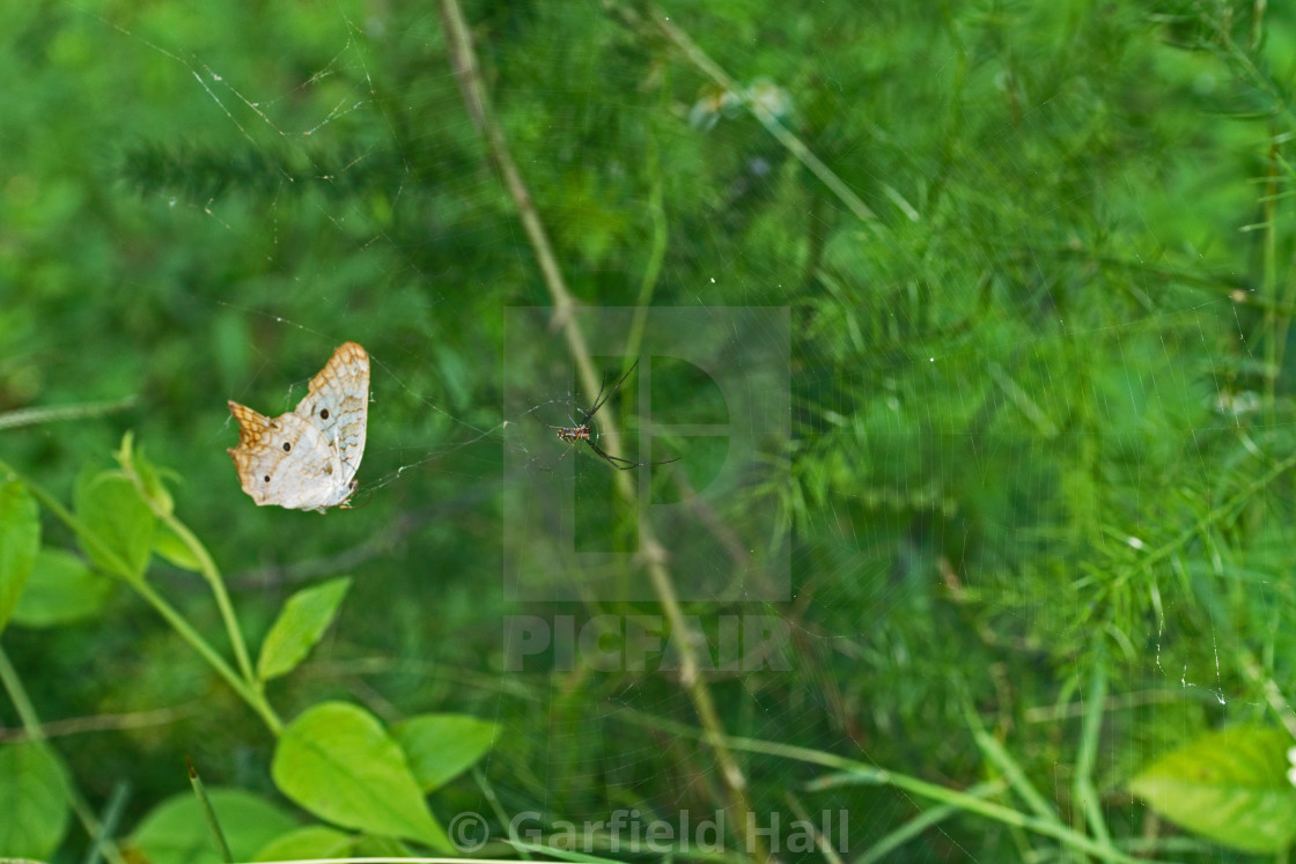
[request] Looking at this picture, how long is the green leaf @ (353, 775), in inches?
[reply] 1.4 inches.
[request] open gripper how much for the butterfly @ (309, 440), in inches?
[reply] 1.2 inches.
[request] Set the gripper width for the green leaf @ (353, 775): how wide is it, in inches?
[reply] 0.7 inches.
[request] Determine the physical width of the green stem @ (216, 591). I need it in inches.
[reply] 0.1 inches.
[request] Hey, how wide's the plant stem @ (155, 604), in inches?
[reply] 0.1 inches.
